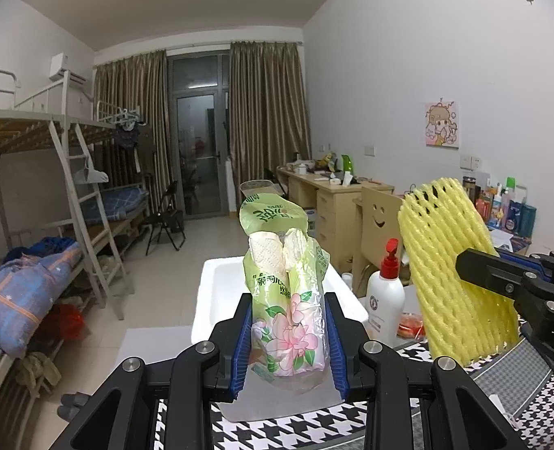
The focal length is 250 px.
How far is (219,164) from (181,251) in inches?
63.46

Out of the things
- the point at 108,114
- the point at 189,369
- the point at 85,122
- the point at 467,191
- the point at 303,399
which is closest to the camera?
the point at 189,369

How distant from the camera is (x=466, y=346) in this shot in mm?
98

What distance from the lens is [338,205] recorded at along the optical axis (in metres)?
1.815

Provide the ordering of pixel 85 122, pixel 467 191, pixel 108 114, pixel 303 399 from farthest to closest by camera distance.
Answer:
pixel 108 114
pixel 85 122
pixel 467 191
pixel 303 399

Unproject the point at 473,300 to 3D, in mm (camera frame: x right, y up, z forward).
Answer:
(113, -43, 107)

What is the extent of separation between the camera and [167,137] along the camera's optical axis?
3.292m

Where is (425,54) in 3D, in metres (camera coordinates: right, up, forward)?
(1.009, 1.205, 1.206)

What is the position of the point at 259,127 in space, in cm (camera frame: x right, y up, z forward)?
(-26.7, 145.1, 351.8)

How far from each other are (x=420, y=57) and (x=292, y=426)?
2.037 meters

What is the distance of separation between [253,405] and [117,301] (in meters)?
2.021

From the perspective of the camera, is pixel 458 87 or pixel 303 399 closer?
pixel 303 399

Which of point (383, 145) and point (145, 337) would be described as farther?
point (383, 145)

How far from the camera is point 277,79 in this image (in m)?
3.358

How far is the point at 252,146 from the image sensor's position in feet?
11.707

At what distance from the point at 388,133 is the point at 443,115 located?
0.641 m

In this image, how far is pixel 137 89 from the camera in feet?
9.554

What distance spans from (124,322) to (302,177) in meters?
2.046

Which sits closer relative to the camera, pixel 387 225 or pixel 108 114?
pixel 387 225

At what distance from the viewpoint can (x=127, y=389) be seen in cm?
5.2

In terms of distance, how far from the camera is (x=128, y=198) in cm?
285.4

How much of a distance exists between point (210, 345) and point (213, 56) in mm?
4231

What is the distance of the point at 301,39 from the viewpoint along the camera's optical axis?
323.4 centimetres
